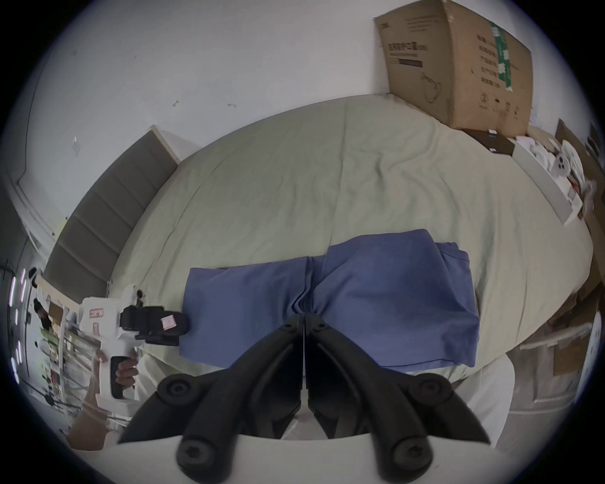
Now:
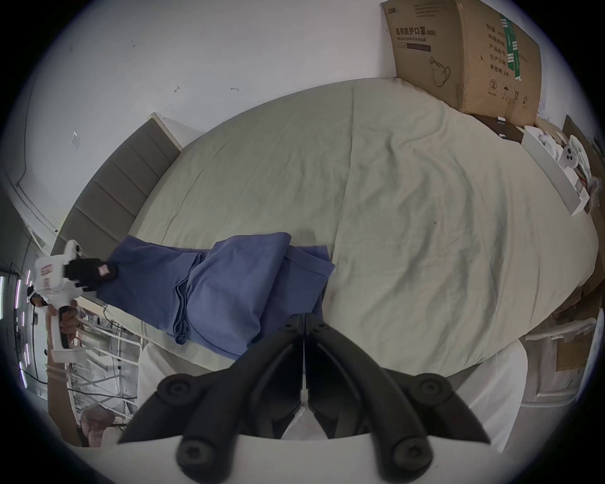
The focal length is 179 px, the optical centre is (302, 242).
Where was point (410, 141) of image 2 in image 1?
[399, 162]
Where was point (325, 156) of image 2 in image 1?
[316, 179]
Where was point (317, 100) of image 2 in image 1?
[311, 118]
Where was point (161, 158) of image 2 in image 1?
[159, 171]
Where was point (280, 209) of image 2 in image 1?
[273, 232]
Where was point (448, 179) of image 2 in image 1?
[435, 200]
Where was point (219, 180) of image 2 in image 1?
[215, 199]
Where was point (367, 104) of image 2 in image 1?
[360, 123]
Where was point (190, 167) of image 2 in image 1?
[187, 183]
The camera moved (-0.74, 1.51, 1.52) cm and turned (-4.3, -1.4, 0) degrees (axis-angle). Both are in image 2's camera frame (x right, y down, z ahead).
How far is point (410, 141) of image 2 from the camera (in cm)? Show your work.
In image 1: (399, 162)
Lens distortion: too large to triangulate
Depth by eye ≈ 29.4 cm
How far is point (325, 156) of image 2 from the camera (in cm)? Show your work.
In image 1: (316, 179)
Lens distortion: too large to triangulate
Depth by eye ≈ 33.9 cm
